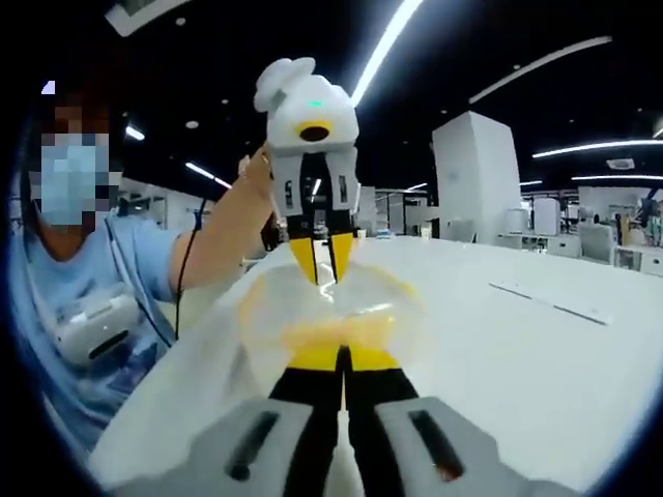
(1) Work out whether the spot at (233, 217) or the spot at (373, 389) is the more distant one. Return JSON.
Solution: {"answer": "spot at (233, 217)"}
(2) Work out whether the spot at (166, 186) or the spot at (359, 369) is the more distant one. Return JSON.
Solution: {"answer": "spot at (166, 186)"}
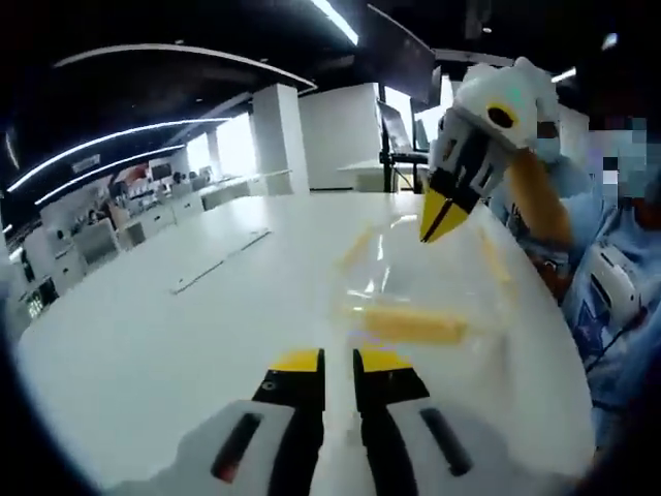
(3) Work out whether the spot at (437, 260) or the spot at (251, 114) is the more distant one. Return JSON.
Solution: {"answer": "spot at (251, 114)"}
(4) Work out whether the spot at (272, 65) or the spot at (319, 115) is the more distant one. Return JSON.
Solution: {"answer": "spot at (319, 115)"}
